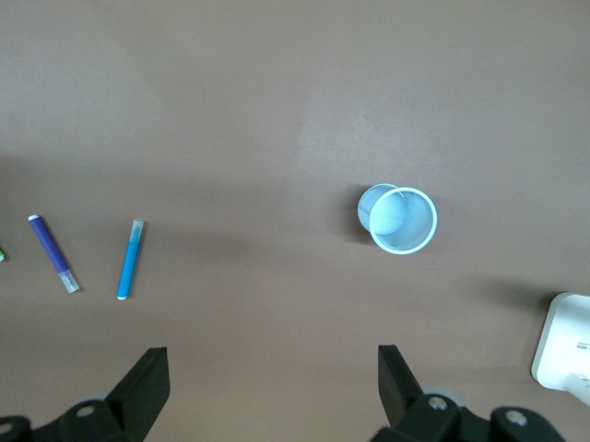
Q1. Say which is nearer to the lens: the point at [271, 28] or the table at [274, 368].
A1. the point at [271, 28]

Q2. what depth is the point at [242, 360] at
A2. Approximately 59.9 centimeters.

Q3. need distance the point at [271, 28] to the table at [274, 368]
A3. My estimate is 53.7 centimeters.

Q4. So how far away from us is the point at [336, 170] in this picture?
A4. Its depth is about 54.9 centimeters.

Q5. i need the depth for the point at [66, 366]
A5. Its depth is about 59.8 centimeters.

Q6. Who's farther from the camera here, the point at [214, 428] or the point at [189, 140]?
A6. The point at [214, 428], I'd say.

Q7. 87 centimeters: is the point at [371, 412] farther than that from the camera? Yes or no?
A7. no

